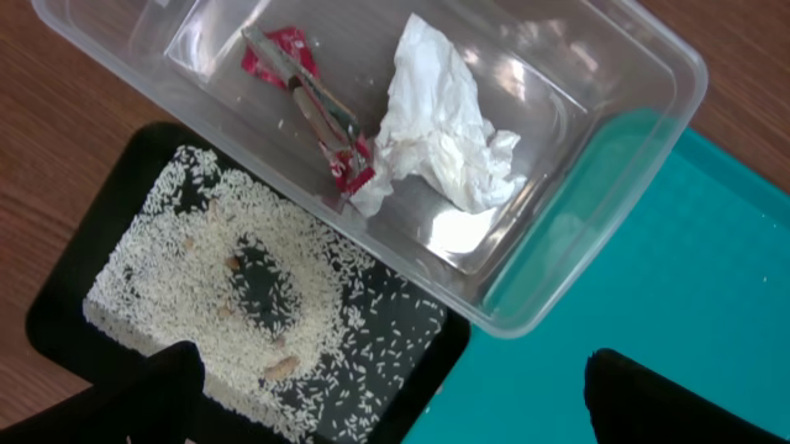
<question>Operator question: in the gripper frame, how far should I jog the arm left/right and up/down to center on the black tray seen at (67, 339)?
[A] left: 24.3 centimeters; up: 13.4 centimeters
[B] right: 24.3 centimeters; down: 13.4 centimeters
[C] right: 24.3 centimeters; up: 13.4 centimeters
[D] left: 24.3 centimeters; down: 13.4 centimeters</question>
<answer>D</answer>
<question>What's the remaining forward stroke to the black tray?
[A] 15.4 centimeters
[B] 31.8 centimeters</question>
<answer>A</answer>
